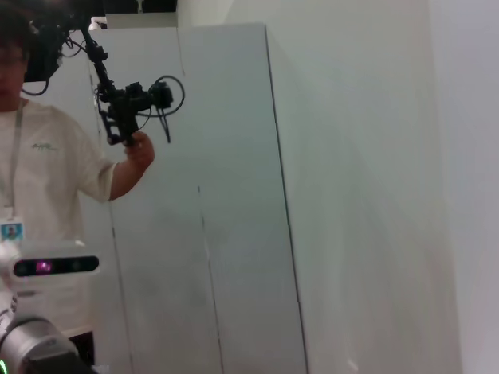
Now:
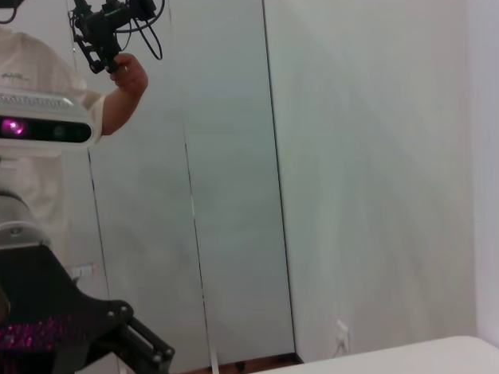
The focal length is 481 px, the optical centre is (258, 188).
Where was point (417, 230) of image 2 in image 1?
[413, 277]
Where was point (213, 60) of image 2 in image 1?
[222, 114]
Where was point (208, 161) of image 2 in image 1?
[220, 208]
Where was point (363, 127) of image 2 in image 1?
[361, 180]
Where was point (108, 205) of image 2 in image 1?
[127, 252]
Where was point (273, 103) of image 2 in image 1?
[279, 152]
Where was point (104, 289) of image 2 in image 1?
[124, 331]
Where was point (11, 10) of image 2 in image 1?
[44, 83]
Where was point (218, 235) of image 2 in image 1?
[231, 276]
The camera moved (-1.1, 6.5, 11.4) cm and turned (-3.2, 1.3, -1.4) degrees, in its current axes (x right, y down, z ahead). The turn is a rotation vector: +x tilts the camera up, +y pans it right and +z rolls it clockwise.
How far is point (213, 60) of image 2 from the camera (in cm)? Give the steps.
Same point in image 1: (222, 114)
Lens distortion: small
Corrected for the turn = (222, 114) rotated by (3.2, -1.3, 1.4) degrees = (213, 85)
Parallax in y = 85 - 60 = 25 px
Pixels from centre = 85 - 188 = -103 px
Depth = (focal length * move down - pixels from centre * move ahead) / parallax = (481 * 6.5 - (-103) * 11.4) / 25 = (3126.5 - (-1174.2)) / 25 = 4300.7 / 25 = 172.0 cm
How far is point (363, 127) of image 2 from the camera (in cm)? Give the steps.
Same point in image 1: (361, 180)
Lens distortion: small
Corrected for the turn = (361, 180) rotated by (3.2, -1.3, 1.4) degrees = (350, 156)
Parallax in y = 156 - 127 = 29 px
Pixels from centre = 156 - 188 = -32 px
Depth = (focal length * move down - pixels from centre * move ahead) / parallax = (481 * 6.5 - (-32) * 11.4) / 29 = (3126.5 - (-364.8)) / 29 = 3491.3 / 29 = 120.4 cm
